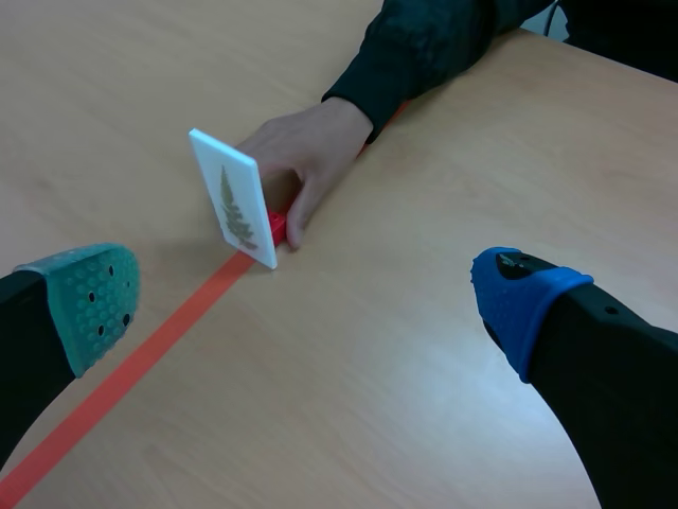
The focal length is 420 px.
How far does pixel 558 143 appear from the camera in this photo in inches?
17.27

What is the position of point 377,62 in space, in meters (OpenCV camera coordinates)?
(0.030, -0.177, 0.383)

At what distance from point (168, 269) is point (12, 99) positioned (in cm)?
33.5

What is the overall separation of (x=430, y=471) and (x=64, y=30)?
0.691m

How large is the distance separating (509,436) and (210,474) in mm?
211

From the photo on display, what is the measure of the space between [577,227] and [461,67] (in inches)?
8.30

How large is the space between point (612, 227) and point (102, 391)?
0.458 meters

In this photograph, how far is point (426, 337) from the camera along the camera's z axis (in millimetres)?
331

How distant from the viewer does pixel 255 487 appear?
277mm

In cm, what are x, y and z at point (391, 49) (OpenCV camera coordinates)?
(4.3, -19.0, 38.6)

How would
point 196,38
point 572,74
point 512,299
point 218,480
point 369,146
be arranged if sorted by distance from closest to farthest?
1. point 512,299
2. point 218,480
3. point 369,146
4. point 572,74
5. point 196,38

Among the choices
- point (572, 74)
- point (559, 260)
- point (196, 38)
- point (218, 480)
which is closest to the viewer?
point (218, 480)

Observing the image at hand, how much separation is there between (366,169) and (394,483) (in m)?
0.280

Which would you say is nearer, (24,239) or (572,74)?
(24,239)

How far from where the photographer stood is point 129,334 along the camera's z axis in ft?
1.087

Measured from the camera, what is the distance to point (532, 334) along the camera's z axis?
0.091 meters

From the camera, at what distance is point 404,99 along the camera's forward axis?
1.314 ft

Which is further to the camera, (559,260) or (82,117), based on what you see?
(82,117)

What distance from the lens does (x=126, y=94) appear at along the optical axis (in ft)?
1.591

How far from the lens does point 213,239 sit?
1.241 ft

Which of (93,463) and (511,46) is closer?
(93,463)

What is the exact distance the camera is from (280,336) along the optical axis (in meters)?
0.331

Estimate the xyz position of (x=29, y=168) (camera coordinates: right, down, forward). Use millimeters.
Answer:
(-330, -88, 426)
